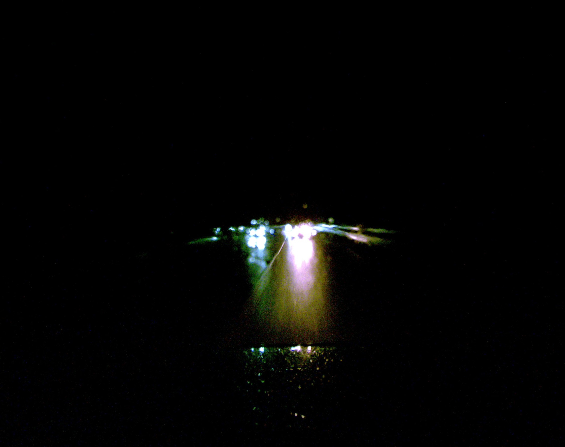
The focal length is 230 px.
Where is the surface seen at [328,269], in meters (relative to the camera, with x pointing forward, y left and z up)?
(8.47, -1.71, -1.70)

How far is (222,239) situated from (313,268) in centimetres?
2700

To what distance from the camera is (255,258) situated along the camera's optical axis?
12115 mm

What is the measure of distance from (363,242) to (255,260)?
242 inches

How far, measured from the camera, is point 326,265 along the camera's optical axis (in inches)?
370

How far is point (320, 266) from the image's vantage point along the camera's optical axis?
9.17m

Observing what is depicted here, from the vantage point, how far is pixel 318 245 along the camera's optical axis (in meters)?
17.5

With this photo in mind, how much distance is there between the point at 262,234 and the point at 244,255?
24359 millimetres

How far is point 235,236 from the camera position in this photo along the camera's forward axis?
3979 centimetres

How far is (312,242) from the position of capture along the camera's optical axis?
20255mm

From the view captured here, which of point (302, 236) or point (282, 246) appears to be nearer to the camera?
point (282, 246)

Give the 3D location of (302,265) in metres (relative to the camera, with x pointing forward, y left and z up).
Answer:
(9.61, -0.84, -1.76)

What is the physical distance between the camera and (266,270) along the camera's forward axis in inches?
343

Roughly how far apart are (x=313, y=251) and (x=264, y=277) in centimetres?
689

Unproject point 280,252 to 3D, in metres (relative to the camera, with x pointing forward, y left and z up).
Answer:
(14.19, 0.11, -1.78)

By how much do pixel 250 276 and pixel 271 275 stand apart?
0.69 metres

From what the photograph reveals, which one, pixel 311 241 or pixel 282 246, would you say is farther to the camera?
pixel 311 241

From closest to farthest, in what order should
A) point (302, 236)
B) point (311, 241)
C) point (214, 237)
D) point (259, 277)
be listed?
1. point (259, 277)
2. point (311, 241)
3. point (302, 236)
4. point (214, 237)

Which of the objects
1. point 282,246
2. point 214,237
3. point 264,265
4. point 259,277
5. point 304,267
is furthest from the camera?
point 214,237

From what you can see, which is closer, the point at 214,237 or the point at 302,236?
the point at 302,236

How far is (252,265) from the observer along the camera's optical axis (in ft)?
32.8

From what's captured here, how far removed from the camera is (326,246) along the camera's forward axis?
54.4 ft

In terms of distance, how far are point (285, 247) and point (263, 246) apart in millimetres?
2910
